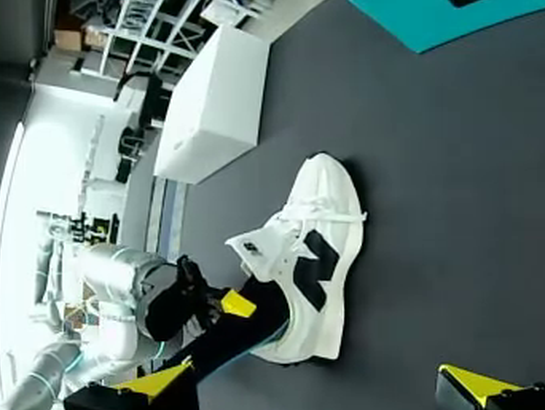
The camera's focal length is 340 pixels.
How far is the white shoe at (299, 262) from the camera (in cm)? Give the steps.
Physical size ≈ 14.3 cm
Endpoints: (252, 274), (361, 247)
Size in the image = √((361 − 252)² + (274 − 247)²) = 112 px
Distance from the camera = focal length × physical size / size in the image = 340 × 14.3 / 112 = 43.4 cm
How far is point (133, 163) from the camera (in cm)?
350.4
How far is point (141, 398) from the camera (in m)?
0.072
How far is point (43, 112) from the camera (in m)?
3.347
